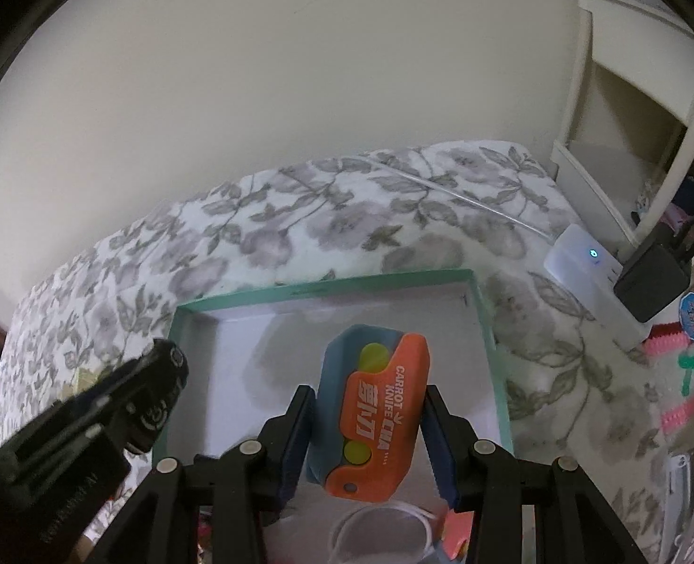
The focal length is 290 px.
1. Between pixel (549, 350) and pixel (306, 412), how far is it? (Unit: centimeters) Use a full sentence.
A string stretched from pixel (306, 412) to pixel (549, 350) would measure 17.9 cm.
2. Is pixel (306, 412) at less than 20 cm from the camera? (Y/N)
Y
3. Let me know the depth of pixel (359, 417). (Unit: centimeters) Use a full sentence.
The estimated depth of pixel (359, 417) from the camera is 9.3 cm.
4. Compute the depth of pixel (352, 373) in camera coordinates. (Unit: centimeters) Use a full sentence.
The distance between the lens and pixel (352, 373) is 10.0 cm.
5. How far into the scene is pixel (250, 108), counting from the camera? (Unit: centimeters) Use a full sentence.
Measured from the camera, pixel (250, 108) is 29.5 cm away.
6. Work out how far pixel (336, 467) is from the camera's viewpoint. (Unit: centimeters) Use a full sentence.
Along the camera's viewing axis, pixel (336, 467) is 8.6 cm out.
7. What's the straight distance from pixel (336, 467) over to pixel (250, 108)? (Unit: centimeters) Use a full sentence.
The Euclidean distance from pixel (336, 467) to pixel (250, 108) measures 36.6 cm.
